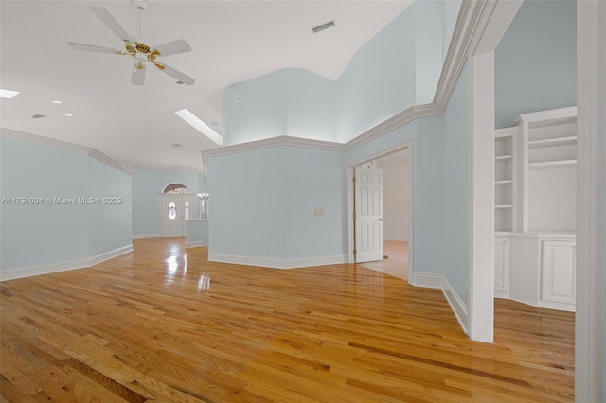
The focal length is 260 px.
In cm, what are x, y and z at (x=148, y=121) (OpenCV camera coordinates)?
(-490, -253, 810)

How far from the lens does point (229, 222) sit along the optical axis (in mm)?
6113

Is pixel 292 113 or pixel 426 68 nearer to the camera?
pixel 426 68

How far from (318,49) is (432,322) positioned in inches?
200

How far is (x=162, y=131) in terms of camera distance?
899 cm

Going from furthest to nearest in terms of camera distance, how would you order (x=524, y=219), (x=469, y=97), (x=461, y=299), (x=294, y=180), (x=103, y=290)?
1. (x=294, y=180)
2. (x=103, y=290)
3. (x=524, y=219)
4. (x=461, y=299)
5. (x=469, y=97)

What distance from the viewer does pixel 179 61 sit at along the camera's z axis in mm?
5062

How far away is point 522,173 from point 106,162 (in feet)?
29.3

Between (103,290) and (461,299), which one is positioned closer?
(461,299)

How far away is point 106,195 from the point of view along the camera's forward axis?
6832mm

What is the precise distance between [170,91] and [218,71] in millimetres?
1465

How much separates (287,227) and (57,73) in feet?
18.0

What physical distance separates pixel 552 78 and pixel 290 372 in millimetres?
4810

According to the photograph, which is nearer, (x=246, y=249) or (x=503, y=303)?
(x=503, y=303)

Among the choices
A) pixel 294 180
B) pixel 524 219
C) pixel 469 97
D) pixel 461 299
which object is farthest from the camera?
pixel 294 180

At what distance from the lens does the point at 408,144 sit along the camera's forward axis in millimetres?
4266

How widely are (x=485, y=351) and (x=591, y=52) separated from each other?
223 cm

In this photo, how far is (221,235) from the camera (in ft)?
20.4

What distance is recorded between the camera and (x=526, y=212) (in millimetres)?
3379

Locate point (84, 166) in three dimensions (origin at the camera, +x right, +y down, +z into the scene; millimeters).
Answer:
(-5018, -816, 5891)

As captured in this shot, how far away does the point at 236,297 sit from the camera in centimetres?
363

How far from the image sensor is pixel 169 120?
8086 millimetres

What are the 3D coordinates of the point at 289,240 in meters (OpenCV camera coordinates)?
(-0.30, 0.85, 5.54)
